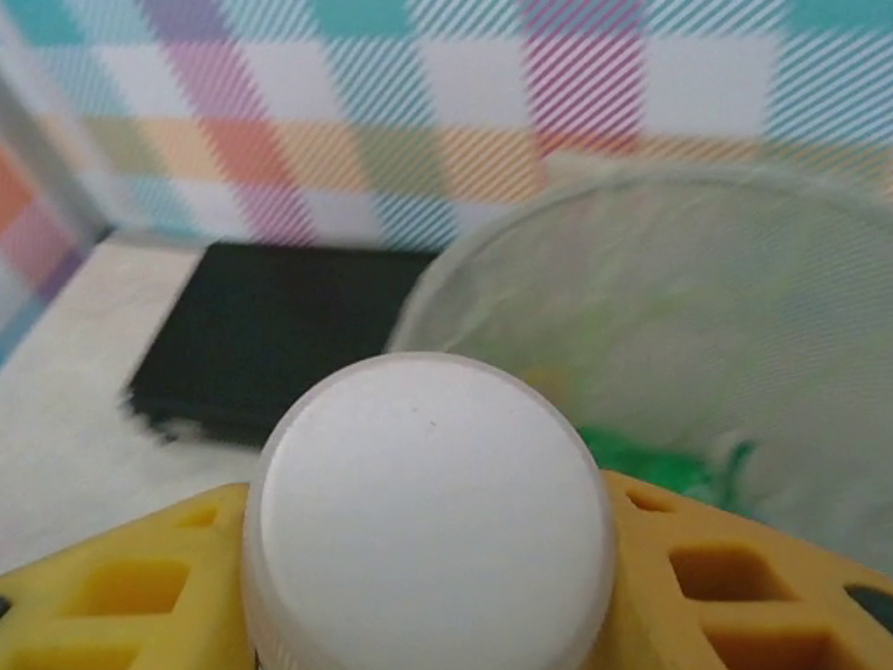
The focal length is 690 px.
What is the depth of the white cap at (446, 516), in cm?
6.9
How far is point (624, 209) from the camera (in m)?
0.354
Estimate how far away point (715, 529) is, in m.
0.072
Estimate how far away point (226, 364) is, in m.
0.608
